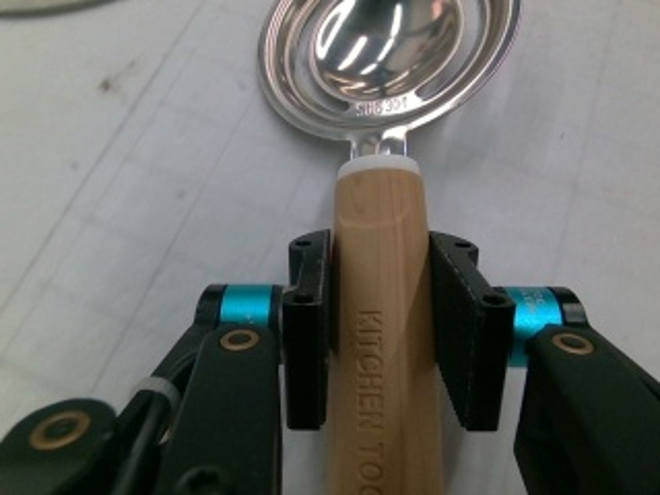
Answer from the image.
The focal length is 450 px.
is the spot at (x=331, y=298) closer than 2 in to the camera Nope
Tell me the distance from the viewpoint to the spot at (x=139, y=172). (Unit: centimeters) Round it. About 13 cm
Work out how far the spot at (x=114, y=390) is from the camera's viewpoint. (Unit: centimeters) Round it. About 11 cm
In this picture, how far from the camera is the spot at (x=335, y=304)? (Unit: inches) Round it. About 3 in
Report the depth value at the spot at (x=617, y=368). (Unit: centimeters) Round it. About 6 cm
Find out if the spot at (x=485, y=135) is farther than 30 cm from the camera Nope
